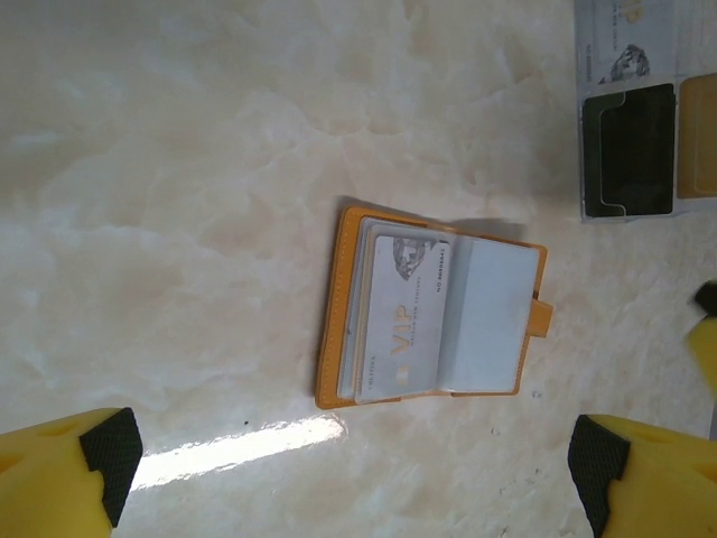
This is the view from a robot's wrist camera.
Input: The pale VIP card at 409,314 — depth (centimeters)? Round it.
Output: Maybe 24 centimeters.
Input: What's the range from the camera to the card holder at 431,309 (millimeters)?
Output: Maybe 252 millimeters.
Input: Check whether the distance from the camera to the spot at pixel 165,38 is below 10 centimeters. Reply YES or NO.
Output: NO
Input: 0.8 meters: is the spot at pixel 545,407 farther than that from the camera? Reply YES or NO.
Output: NO
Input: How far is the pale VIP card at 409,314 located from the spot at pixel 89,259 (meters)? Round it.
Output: 0.15 meters or so.
